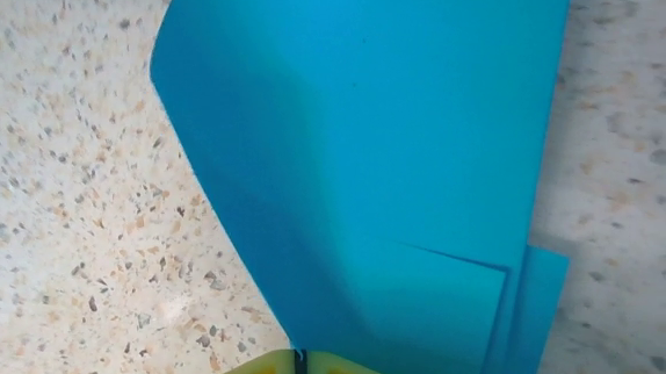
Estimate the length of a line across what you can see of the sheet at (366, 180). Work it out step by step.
True span ≈ 8.3 cm
Opposite edges: (196, 173), (535, 188)
Span in the image = √((535 − 196)² + (188 − 173)²) = 339 px
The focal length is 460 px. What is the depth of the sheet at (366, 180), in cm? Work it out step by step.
Distance from the camera = focal length × true span / span in the image = 460 × 8.3 / 339 = 11.3 cm
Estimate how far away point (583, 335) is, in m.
0.089
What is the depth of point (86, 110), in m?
0.142
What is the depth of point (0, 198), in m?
0.146
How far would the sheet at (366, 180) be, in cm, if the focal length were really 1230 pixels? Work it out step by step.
Distance from the camera = focal length × true span / span in the image = 1230 × 8.3 / 339 = 30.1 cm
